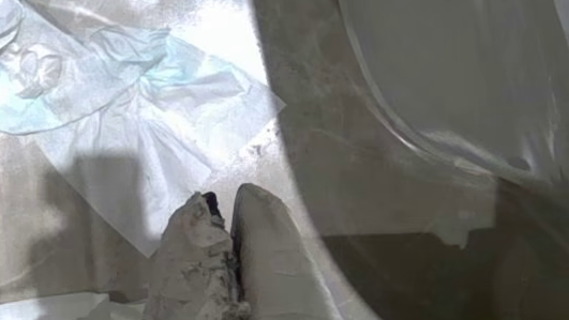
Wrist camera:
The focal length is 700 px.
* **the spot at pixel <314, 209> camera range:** 0.62 meters
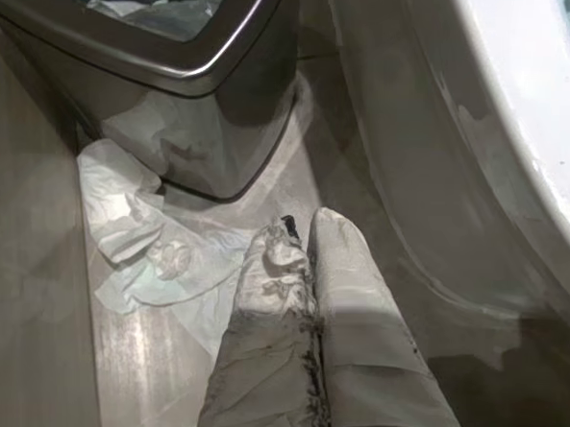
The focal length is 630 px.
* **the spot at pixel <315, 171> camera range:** 0.78 meters
